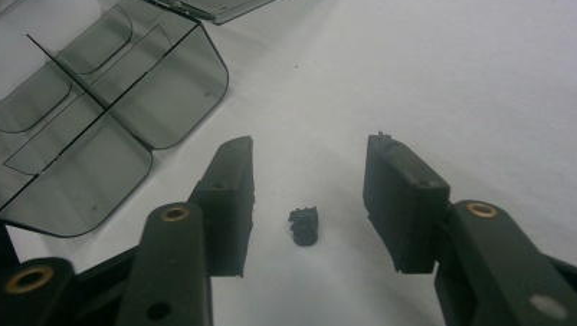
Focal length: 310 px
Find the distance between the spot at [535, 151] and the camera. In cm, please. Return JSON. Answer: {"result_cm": 12.1}
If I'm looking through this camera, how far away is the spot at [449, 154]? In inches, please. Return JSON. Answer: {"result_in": 5.1}
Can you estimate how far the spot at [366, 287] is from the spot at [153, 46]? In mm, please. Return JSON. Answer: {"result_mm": 215}
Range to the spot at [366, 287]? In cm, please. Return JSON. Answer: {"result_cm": 11.4}
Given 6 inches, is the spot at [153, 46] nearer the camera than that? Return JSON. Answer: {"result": false}
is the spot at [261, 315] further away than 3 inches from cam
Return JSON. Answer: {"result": true}
